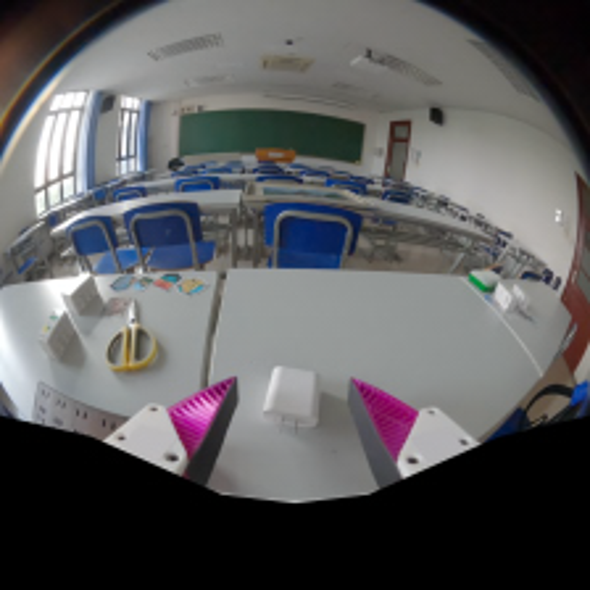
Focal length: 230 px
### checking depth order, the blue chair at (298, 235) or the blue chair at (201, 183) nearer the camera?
The blue chair at (298, 235)

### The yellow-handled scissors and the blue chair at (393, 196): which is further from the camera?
The blue chair

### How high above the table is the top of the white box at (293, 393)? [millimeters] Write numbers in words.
Thirty-eight millimetres

